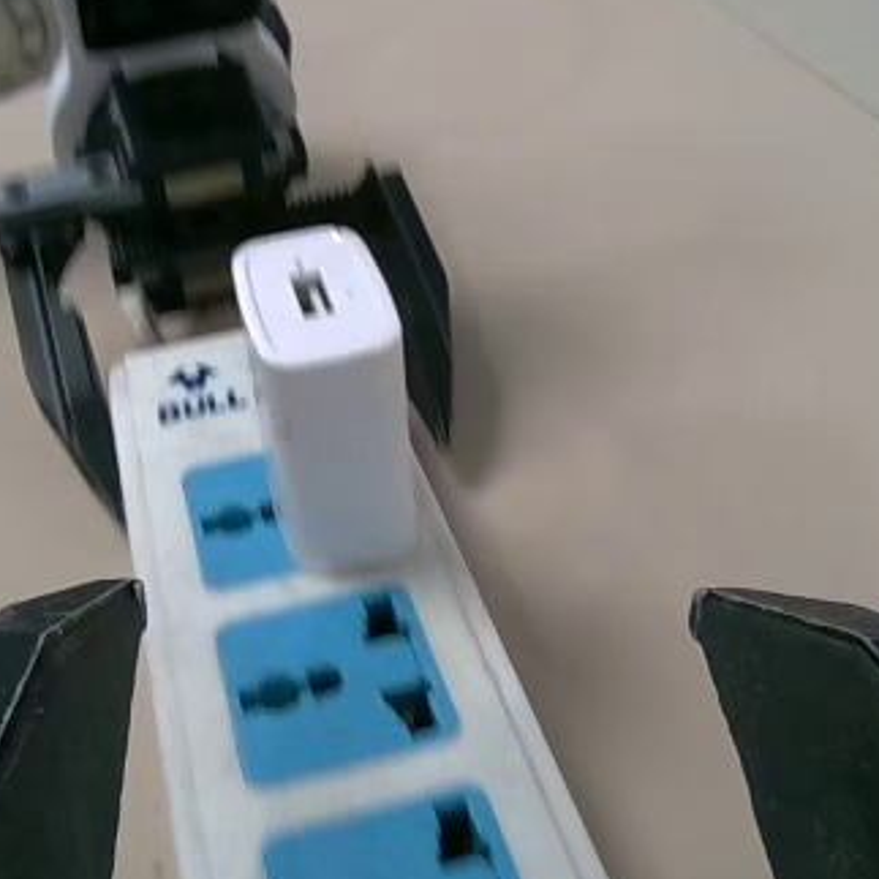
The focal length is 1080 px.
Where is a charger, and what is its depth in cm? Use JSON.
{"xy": [325, 401], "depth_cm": 15.9}
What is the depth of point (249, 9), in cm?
22.9
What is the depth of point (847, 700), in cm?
7.8
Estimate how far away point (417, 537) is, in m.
0.18
